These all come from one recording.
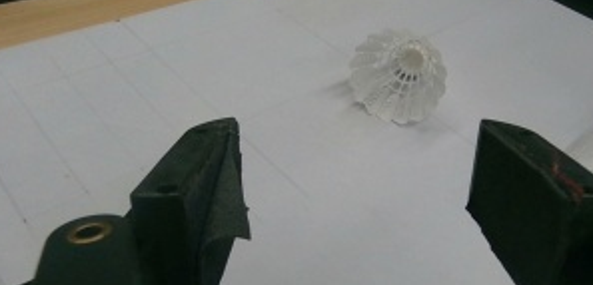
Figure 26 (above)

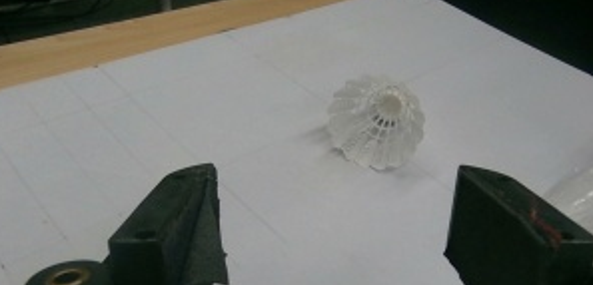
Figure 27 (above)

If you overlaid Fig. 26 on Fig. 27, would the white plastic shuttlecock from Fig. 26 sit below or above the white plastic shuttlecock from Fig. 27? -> Above.
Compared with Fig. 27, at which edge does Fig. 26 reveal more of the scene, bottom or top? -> Bottom.
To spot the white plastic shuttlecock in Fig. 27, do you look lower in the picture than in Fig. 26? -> Yes.
